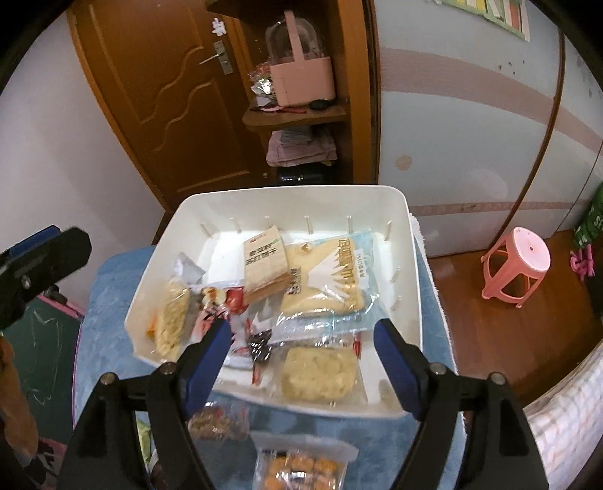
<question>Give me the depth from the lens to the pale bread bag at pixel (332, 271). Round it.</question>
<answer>approx. 26 cm</answer>
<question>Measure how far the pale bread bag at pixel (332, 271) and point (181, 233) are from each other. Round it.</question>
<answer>approx. 23 cm</answer>
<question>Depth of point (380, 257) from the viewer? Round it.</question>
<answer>approx. 30 cm</answer>
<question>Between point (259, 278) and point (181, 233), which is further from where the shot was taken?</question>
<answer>point (181, 233)</answer>
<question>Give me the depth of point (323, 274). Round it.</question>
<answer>approx. 26 cm</answer>
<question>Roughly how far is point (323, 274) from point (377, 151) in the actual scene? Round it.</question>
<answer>approx. 46 cm</answer>
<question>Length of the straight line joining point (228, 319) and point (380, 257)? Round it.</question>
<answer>approx. 21 cm</answer>
